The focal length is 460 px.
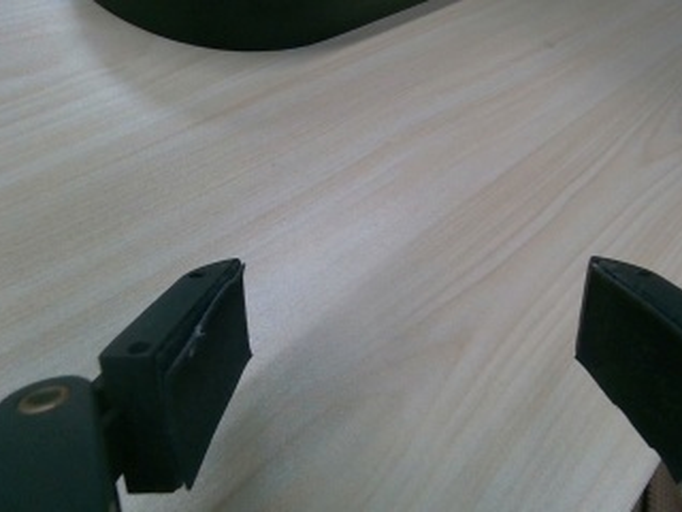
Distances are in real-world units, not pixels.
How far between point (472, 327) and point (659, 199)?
122mm

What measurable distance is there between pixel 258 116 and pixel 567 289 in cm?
13.4

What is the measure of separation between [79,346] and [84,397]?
0.075 meters

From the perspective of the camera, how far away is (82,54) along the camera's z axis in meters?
0.178

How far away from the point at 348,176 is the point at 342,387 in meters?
0.079

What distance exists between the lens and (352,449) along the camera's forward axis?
0.421ft

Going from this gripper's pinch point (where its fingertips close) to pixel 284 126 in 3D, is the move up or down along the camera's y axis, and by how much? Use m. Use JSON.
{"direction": "up", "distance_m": 0.057}

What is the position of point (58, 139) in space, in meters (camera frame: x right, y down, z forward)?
(-0.094, -0.039, 0.159)

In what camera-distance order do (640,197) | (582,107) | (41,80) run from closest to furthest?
(41,80) → (640,197) → (582,107)

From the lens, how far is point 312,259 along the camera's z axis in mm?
155

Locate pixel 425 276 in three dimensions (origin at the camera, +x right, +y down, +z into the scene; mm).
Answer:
(29, 7, 159)

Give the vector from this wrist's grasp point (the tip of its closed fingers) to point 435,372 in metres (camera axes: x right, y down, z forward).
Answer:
(0.013, 0.029, 0.030)

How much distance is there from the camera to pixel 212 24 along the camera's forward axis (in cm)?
18.3

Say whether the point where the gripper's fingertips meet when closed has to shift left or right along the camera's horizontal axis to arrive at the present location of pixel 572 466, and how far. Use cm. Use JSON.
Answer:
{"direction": "right", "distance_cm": 5.4}

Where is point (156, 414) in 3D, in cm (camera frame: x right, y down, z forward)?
(-2.6, 2.3, 6.7)

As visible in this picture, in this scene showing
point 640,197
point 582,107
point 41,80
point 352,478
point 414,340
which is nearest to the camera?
point 352,478

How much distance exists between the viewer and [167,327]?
0.072 meters

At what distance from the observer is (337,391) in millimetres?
135

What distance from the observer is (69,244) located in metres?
0.143

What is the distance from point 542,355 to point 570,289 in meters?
0.032

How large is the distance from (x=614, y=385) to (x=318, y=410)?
7.7cm

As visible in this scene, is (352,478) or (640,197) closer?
(352,478)

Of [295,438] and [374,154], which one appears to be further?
[374,154]

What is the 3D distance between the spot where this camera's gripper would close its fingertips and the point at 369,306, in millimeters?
39

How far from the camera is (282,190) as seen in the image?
0.544 ft

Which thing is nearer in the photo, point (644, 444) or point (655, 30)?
point (644, 444)

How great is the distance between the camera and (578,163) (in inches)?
7.95
